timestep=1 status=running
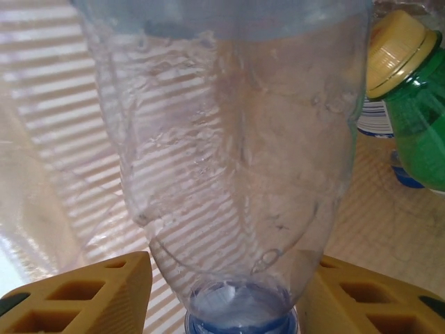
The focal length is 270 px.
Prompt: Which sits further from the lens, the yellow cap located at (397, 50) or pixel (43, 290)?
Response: yellow cap located at (397, 50)

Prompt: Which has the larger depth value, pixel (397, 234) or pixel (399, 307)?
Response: pixel (397, 234)

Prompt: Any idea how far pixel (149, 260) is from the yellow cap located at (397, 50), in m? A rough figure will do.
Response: 0.12

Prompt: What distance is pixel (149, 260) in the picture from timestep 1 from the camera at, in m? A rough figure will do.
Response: 0.09

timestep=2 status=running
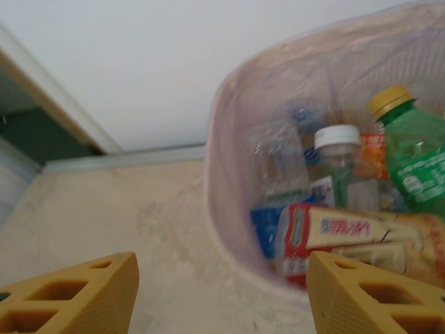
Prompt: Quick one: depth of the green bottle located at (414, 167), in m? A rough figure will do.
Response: 0.20

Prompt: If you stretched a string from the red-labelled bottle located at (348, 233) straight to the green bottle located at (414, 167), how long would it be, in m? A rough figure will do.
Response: 0.08

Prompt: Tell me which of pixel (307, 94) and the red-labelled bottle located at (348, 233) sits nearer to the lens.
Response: red-labelled bottle located at (348, 233)

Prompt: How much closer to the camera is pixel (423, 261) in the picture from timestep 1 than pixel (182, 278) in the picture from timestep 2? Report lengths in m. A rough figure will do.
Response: 0.33

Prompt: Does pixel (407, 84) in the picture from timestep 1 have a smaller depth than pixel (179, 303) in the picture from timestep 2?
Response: Yes.

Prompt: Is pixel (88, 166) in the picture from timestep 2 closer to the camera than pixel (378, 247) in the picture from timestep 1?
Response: No.

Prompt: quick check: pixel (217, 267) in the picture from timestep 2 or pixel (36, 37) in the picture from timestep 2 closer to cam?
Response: pixel (217, 267) in the picture from timestep 2

